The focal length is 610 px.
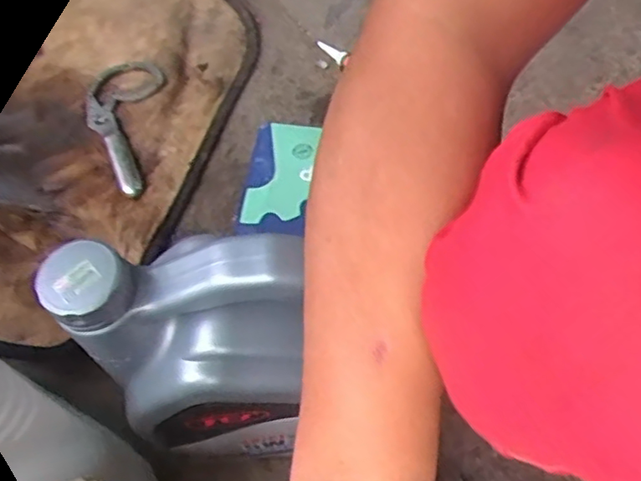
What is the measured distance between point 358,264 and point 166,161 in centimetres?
51.3

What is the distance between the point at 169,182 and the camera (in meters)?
0.708

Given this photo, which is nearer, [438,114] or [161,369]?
[438,114]

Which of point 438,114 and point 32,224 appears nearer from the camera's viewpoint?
point 438,114

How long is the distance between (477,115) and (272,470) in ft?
1.325

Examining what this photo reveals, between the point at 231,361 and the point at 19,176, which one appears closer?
the point at 231,361

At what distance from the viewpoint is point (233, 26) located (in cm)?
83.9

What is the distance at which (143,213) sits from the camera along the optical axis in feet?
2.289

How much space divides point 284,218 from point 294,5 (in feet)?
1.422

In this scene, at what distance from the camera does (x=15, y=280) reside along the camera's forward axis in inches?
24.17

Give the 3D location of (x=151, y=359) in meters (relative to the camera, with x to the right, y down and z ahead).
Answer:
(-0.102, 0.071, 0.365)

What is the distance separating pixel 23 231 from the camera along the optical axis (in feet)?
2.278

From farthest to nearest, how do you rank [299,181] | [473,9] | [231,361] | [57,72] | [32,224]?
[57,72]
[32,224]
[299,181]
[231,361]
[473,9]

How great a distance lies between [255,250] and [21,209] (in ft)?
1.684

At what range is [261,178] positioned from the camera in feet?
1.846

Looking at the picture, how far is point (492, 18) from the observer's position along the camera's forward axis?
0.830 ft

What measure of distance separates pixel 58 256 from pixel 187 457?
27.6 cm

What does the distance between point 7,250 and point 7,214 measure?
0.239 feet

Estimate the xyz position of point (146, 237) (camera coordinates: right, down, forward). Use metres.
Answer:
(-0.196, -0.003, 0.688)

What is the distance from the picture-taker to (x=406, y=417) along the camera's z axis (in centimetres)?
25.3

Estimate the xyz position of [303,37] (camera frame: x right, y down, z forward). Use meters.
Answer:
(-0.023, -0.275, 0.824)

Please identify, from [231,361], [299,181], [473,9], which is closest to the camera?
[473,9]

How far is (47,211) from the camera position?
0.708 metres
